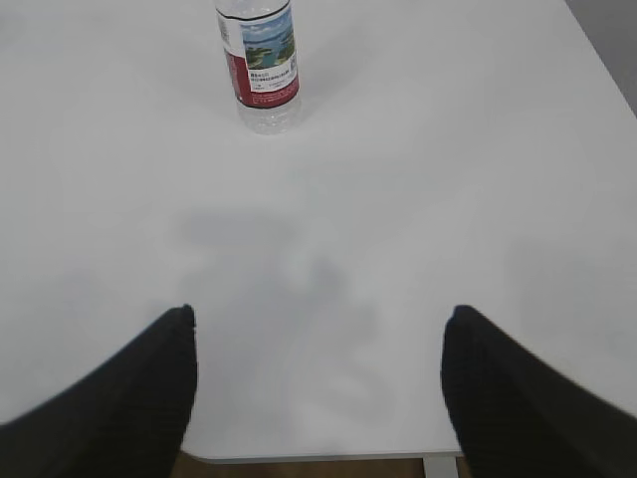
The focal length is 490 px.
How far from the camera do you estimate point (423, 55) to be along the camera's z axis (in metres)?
0.548

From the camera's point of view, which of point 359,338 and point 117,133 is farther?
point 117,133

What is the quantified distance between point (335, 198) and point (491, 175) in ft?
0.463

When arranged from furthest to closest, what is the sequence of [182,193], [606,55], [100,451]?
[606,55], [182,193], [100,451]

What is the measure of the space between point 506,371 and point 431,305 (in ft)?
0.931

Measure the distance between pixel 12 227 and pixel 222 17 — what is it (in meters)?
0.250

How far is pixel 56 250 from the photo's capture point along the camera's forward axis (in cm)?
40.3

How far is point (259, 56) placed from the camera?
407 mm

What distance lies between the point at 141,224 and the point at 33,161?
14.1 cm

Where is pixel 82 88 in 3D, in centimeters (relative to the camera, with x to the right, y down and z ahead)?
(-25.6, -14.3, 52.9)

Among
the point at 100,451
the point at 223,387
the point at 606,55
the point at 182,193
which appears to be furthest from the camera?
the point at 606,55

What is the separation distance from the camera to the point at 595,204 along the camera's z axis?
0.416m

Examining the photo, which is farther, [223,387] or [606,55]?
[606,55]

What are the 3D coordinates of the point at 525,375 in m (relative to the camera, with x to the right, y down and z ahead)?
(0.035, 0.027, 0.084)

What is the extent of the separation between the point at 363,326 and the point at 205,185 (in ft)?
0.637

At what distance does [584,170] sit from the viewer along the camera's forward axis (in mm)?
439

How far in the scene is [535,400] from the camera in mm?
77

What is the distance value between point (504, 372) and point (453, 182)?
0.364 m

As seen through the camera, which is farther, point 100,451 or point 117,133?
point 117,133

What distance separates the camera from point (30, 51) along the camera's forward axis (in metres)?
0.571

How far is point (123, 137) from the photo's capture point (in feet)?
1.579

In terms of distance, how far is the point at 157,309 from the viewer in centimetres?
36.8

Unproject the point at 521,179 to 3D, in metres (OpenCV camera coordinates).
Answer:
(0.178, -0.037, 0.436)
